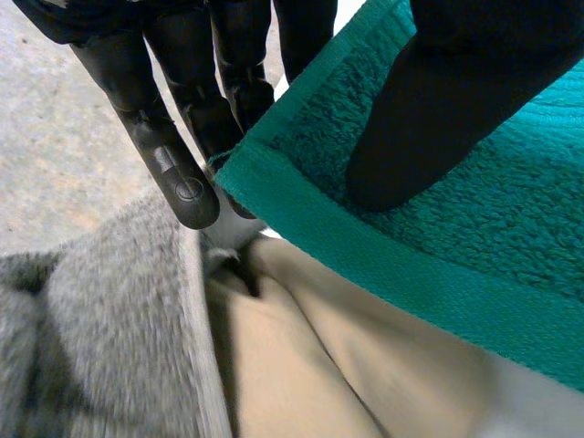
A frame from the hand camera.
Relative to the camera, the beige cloth at [301, 366] sits at a depth of 122 millimetres.
Straight-line distance, point [96, 327] to the beige cloth at [301, 366]: 70 millimetres.
Point [96, 327] is at a depth of 119 millimetres.
Point [98, 318] appears at a camera distance of 121 millimetres.
Point [140, 362] is at a depth of 114 millimetres.
The distance from the camera to point [370, 375] is 128 millimetres.
Point [140, 362] lies at a distance from point [196, 331] of about 20 millimetres.
The scene depth at point [277, 419] is 113 millimetres.
